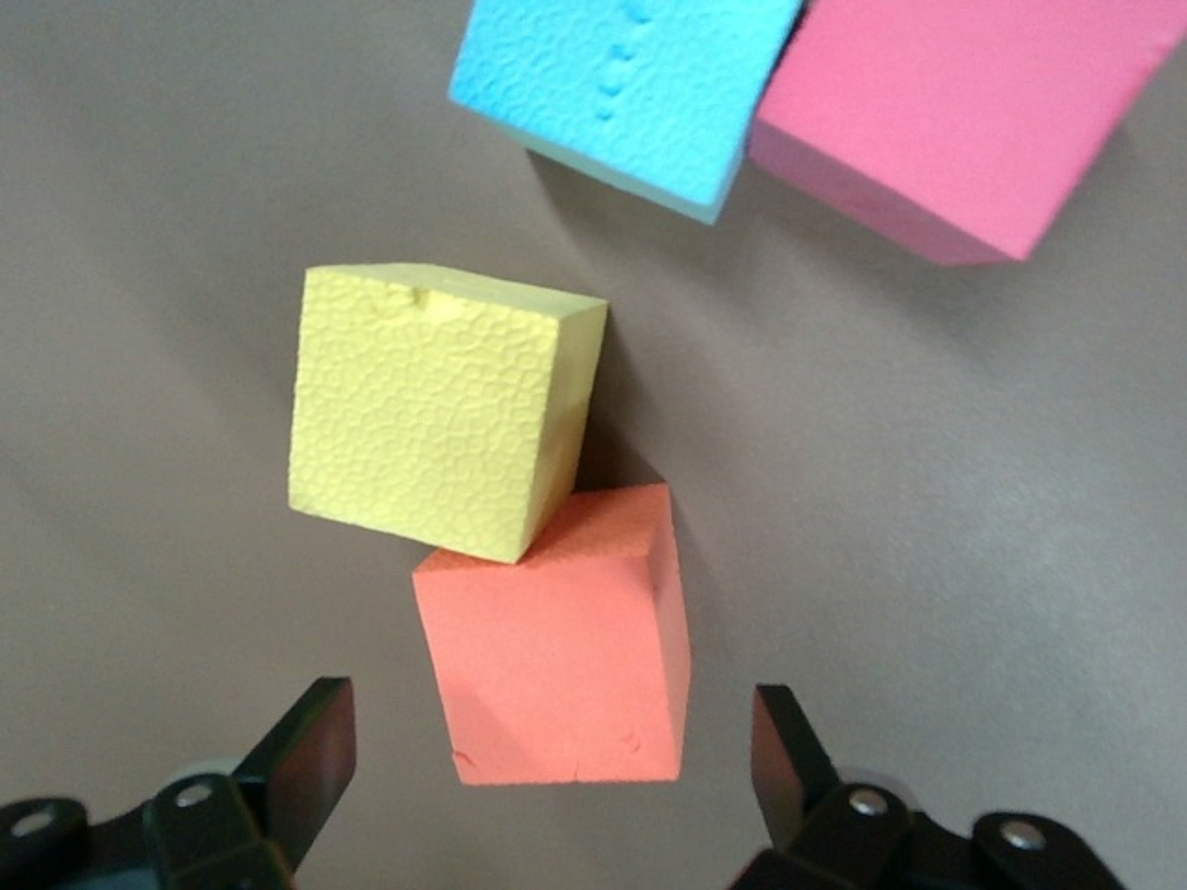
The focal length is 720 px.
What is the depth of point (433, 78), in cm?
20.3
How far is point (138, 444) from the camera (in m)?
0.249
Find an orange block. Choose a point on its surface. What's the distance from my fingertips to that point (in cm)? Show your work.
Where the fingertips would meet: pixel (554, 724), depth ≈ 16.4 cm
Orange block: pixel (553, 642), depth ≈ 17.6 cm
Forward = object depth - fingertip depth = 17.6 - 16.4 = 1.2 cm
Right of the fingertips ≈ -0.1 cm
Down from the fingertips ≈ -1.6 cm
Distance = sqrt(forward^2 + right^2 + down^2) = sqrt(1.2^2 + (-0.1)^2 + (-1.6)^2) = 2.0 cm
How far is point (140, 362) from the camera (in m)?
0.241
